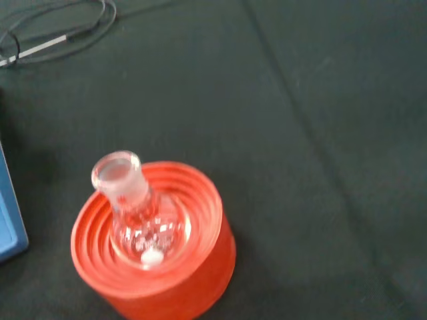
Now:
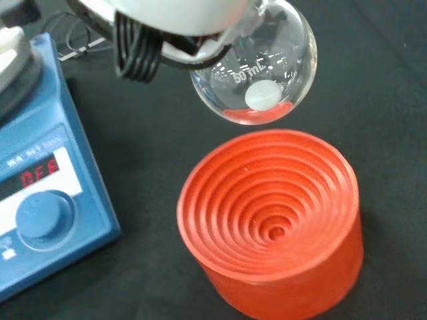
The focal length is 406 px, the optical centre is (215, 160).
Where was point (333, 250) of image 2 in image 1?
[193, 268]
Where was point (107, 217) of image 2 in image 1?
[15, 232]
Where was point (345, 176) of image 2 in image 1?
[215, 205]
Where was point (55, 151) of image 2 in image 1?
out of view
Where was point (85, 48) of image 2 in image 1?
[15, 58]
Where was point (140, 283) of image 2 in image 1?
[43, 291]
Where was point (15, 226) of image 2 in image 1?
out of view
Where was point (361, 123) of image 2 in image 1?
[251, 151]
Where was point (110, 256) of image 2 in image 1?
[18, 266]
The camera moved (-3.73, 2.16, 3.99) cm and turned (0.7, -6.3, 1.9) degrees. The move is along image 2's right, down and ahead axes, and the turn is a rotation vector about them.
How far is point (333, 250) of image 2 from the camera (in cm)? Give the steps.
Same point in image 1: (193, 268)
Lens distortion: small
With the camera's turn undone = (193, 268) rotated by (-0.7, 6.3, -1.9) degrees = (241, 273)
Shift in x = 241 - 333 = -92 px
Pixels from centre = 241 - 215 = 26 px
Depth = (focal length · move right - pixels from centre · move ahead) / shift = (406 · (-3.73) - 26 · 3.99) / (-92) = (-1514.38 - 103.74) / (-92) = -1618.12 / (-92) = 17.6 cm
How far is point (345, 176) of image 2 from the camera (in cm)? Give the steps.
Same point in image 1: (215, 205)
Lens distortion: small
With the camera's turn undone = (215, 205) rotated by (-0.7, 6.3, -1.9) degrees = (261, 210)
Shift in x = 261 - 345 = -84 px
Pixels from centre = 261 - 215 = 46 px
Depth = (focal length · move right - pixels from centre · move ahead) / shift = (406 · (-3.73) - 46 · 3.99) / (-84) = (-1514.38 - 183.54) / (-84) = -1697.92 / (-84) = 20.2 cm
